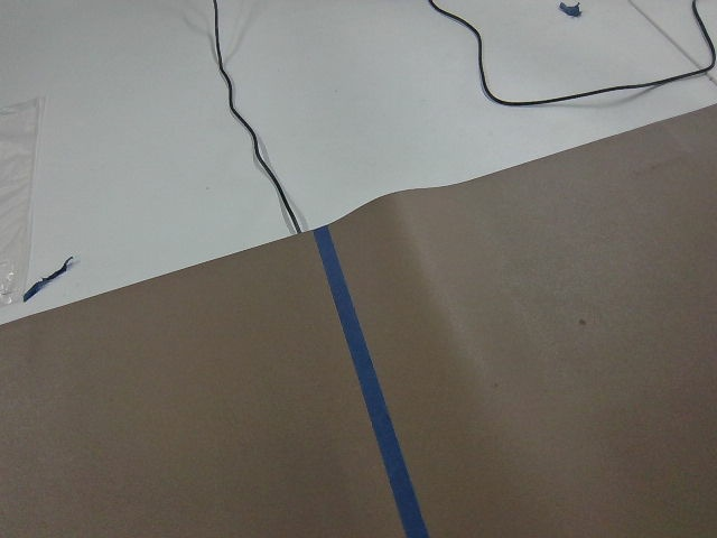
[INFO] depth to the spot at (639,89) (centimeters): 51.8
[INFO] Distance (the spot at (100,393), the spot at (247,138)) (centimeters): 32.6
[INFO] camera-to-spot at (87,300) distance (centimeters): 33.7
[INFO] extra camera distance the spot at (247,138) compared to the spot at (484,257) (centimeters): 23.4
[INFO] distant one of the spot at (100,393), the spot at (83,146): spot at (83,146)
[INFO] the spot at (87,300) to the spot at (83,146) dist (centimeters): 31.2
